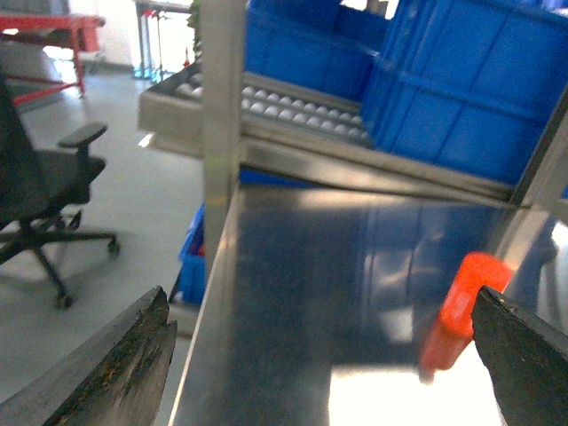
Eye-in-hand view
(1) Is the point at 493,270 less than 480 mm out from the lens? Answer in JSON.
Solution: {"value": true}
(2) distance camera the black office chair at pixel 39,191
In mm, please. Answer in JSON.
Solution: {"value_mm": 1207}
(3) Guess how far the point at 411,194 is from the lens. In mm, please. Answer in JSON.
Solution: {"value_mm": 722}
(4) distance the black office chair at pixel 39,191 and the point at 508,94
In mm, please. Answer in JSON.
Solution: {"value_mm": 1384}
